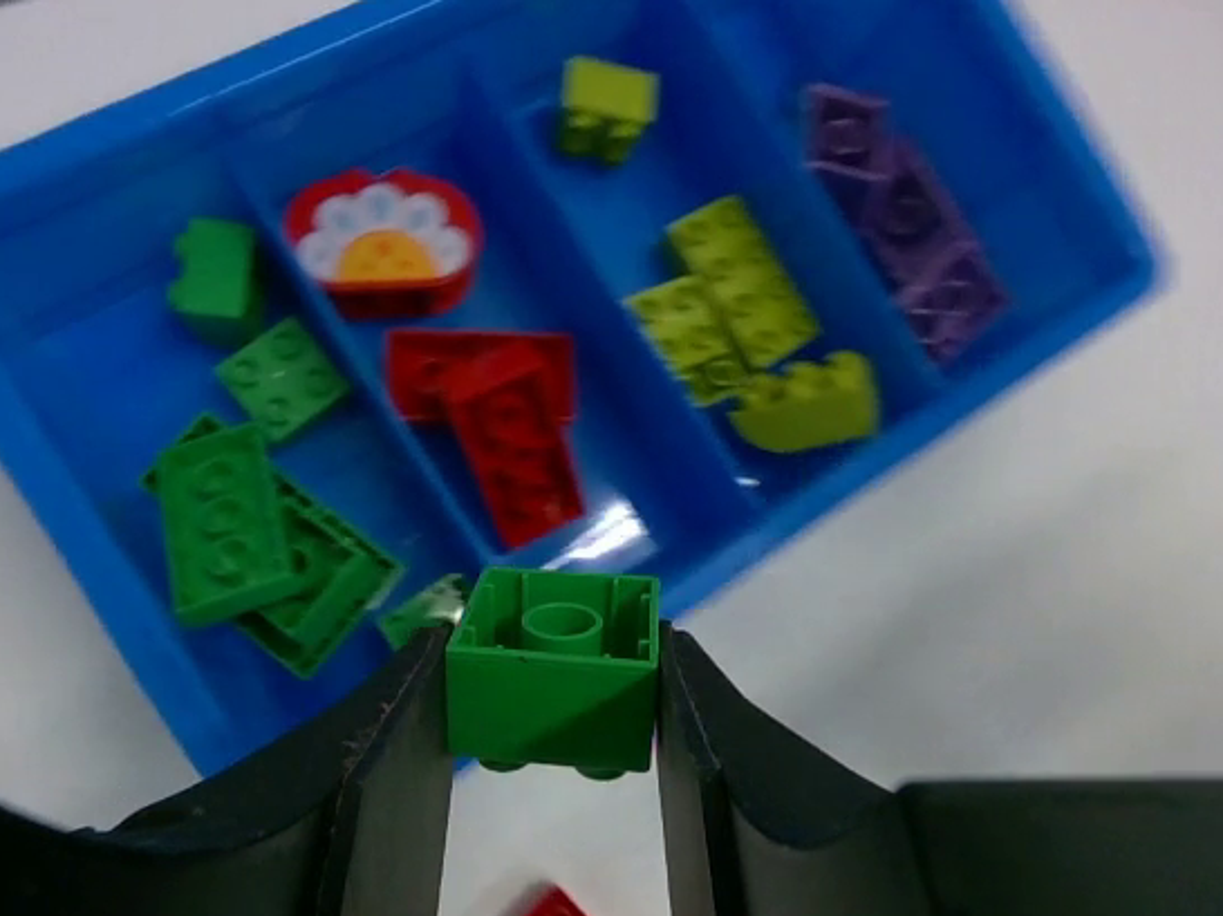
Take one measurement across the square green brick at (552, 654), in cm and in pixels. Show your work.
Physical size ≈ 3.2 cm
Endpoints: (546, 761), (558, 571)
Apparent size = √((558 - 546)² + (761 - 571)²) = 190 px
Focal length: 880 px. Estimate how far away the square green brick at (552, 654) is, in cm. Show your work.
Distance = focal length · physical size / apparent size = 880 · 3.2 / 190 = 14.8 cm
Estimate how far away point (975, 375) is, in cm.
28.2
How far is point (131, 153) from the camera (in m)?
0.236
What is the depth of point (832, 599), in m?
0.348
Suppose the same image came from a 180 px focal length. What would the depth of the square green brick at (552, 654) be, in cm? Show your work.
Distance = focal length · physical size / apparent size = 180 · 3.2 / 190 = 3.0 cm
